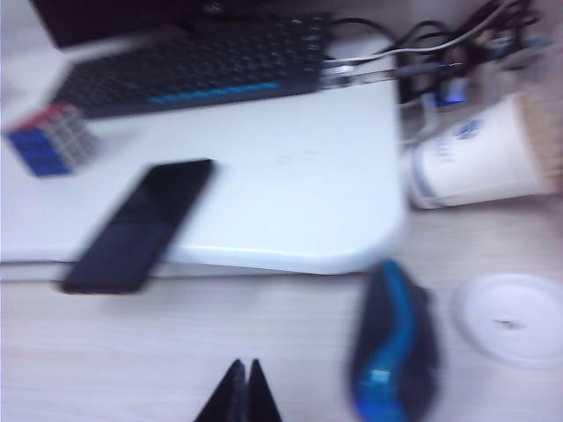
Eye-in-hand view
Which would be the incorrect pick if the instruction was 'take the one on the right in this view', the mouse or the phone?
the phone

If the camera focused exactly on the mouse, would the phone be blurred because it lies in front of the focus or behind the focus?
behind the focus

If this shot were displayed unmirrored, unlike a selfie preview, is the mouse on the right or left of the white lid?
left

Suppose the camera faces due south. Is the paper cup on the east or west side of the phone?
west

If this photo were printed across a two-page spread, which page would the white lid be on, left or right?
right

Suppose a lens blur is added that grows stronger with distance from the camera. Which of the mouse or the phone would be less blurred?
the mouse

